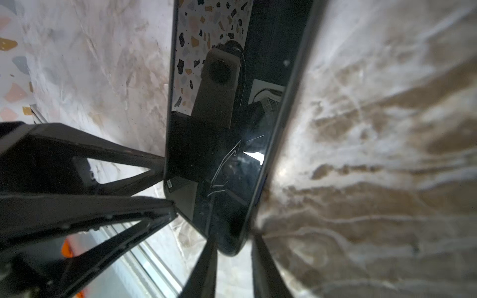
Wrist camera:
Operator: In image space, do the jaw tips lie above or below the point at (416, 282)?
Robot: Above.
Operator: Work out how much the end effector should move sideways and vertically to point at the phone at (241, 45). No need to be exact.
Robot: 0 cm to the right; 9 cm up.
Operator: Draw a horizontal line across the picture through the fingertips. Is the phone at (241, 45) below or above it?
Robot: Above.
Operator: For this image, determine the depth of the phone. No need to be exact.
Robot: Roughly 8 cm.
